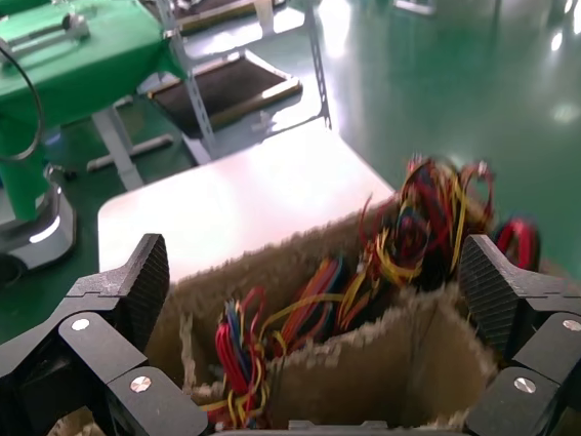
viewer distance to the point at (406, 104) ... 246 centimeters
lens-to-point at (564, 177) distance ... 179 centimeters
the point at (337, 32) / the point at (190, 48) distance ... 227 centimeters
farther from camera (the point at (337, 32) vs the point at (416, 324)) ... the point at (337, 32)
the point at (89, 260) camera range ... 198 centimeters
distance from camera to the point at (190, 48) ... 155 centimeters
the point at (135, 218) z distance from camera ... 94 centimeters
